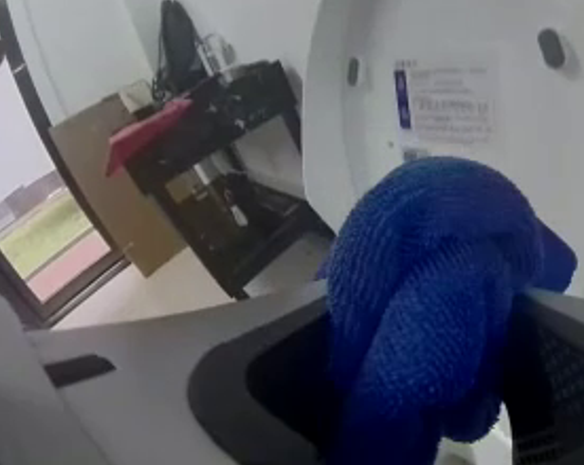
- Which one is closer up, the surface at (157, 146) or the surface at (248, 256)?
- The surface at (157, 146) is nearer the lens.
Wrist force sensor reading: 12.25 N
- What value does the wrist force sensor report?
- 12.25 N
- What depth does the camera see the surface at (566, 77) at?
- It's about 0.183 m away.
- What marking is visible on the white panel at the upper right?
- A label with printed text and a blue strip
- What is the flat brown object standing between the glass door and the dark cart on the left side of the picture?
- It appears to be a sheet of cardboard.
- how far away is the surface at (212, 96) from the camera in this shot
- Around 0.869 m.
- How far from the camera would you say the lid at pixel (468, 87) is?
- 0.277 m.
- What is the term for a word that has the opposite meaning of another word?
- An antonym
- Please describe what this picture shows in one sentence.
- A tilted indoor view shows a bunched blue cloth in front of a raised white panel or lid, with a dark cart, a cardboard sheet and a glass door in the background.
